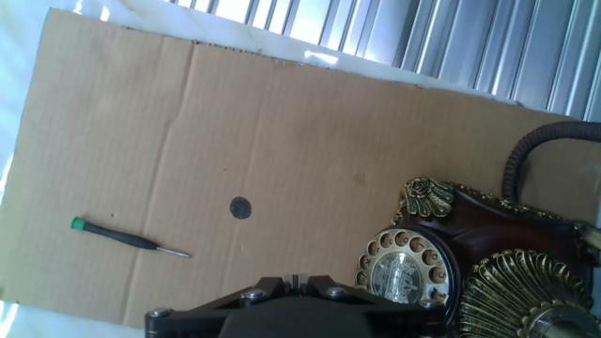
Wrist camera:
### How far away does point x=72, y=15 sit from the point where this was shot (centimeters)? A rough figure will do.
43 cm

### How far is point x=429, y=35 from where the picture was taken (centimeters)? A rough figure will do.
44 cm

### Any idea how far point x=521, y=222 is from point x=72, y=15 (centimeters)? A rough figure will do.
46 cm

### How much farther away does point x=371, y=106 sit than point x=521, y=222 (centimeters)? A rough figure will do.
7 cm

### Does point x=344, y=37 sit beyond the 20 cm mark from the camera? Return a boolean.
True

